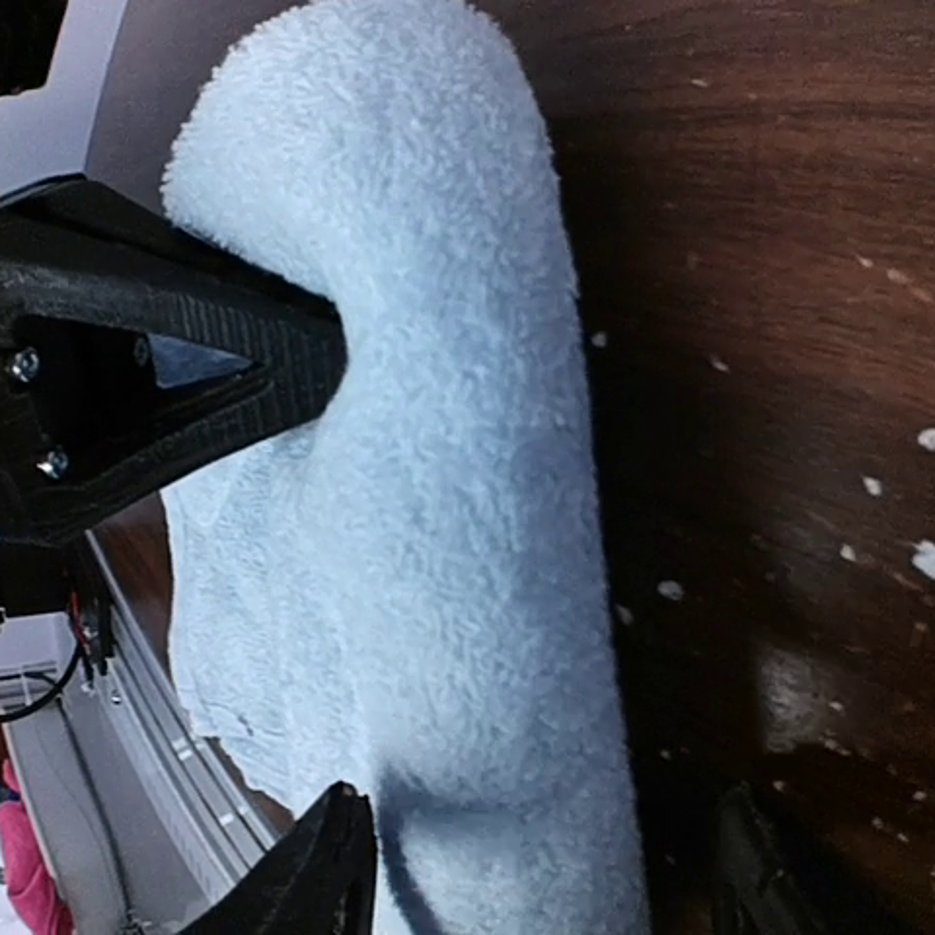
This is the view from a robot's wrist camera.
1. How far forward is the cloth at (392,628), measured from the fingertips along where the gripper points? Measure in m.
0.010 metres
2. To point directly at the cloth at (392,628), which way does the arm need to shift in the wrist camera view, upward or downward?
up
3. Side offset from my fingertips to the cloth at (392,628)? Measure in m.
left by 0.021 metres
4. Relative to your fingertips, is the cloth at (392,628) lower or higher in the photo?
higher
